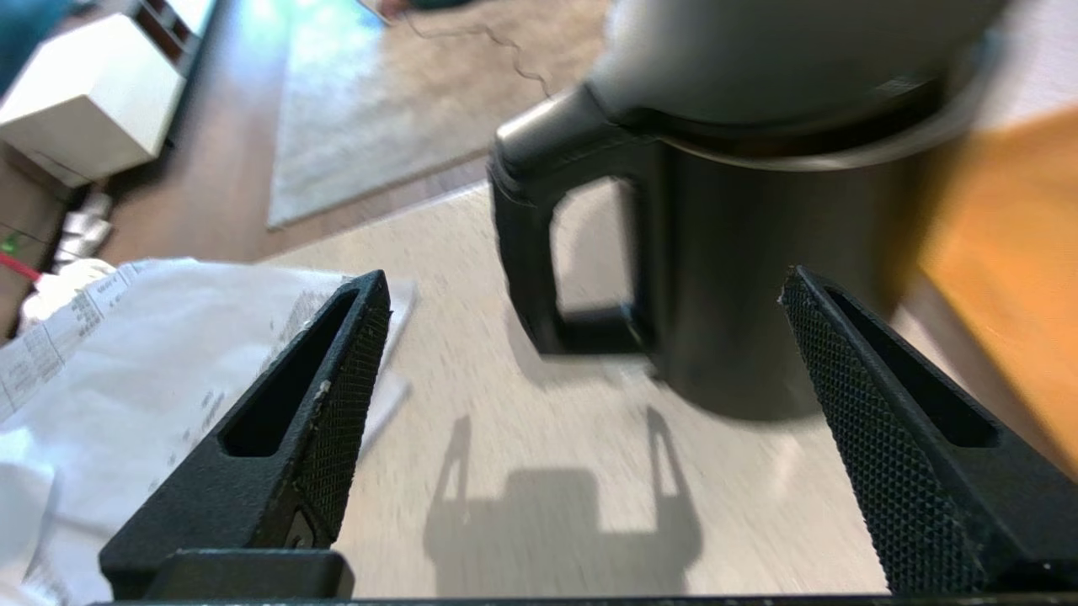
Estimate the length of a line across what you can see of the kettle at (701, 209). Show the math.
Physical size: about 14.1 cm
Edges: (493, 209), (933, 209)
Size in pixels = 933 - 493 = 440 px
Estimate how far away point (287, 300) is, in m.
0.412
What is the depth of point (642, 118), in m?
0.160
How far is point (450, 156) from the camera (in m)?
1.814
